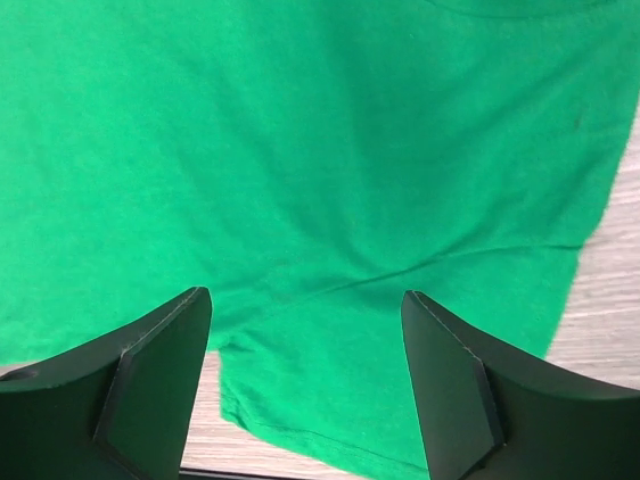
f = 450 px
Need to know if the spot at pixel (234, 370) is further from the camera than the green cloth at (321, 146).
yes
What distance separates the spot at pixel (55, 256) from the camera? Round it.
From where the picture was taken, the spot at pixel (55, 256) is about 29 centimeters away.
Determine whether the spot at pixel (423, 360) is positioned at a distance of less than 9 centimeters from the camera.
no
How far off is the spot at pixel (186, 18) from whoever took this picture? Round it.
Measured from the camera, the spot at pixel (186, 18) is 21 centimeters away.
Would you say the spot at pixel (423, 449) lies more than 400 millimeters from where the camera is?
no
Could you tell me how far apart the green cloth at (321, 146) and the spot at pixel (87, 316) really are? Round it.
As the crow flies, the green cloth at (321, 146) to the spot at pixel (87, 316) is 21 centimeters.
